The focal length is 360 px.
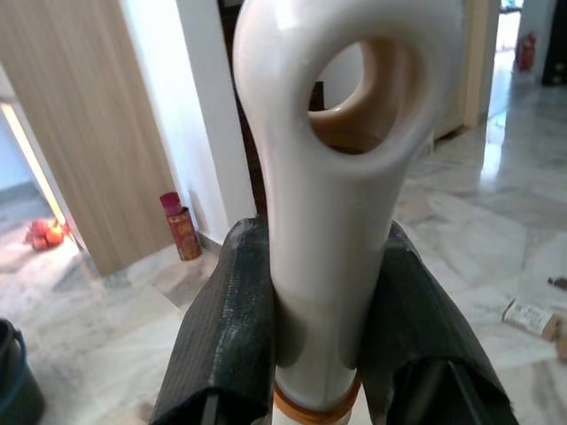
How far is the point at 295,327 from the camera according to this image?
70mm

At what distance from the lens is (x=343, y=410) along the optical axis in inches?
3.43

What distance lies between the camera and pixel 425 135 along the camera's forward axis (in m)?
0.065

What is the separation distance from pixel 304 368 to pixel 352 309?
20 mm

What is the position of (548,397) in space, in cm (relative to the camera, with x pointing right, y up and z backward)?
(63.8, -45.7, -88.5)

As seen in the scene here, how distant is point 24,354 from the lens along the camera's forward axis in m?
0.953

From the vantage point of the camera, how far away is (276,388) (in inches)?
3.13

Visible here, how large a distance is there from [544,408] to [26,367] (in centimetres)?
131.1

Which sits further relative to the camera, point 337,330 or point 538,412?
point 538,412

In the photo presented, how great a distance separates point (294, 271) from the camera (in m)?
0.062

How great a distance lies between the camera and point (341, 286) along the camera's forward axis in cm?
6.3

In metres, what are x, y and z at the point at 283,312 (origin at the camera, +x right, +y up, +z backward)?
(-0.001, -0.020, -0.069)

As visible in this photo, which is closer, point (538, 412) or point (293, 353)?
point (293, 353)

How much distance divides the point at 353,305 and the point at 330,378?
0.067ft

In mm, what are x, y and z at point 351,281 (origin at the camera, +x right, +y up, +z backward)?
(11, -12, -62)

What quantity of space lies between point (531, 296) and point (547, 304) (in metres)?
0.046

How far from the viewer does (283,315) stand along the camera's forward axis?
0.070 meters

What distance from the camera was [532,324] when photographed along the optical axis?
3.357 ft

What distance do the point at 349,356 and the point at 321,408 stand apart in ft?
0.068
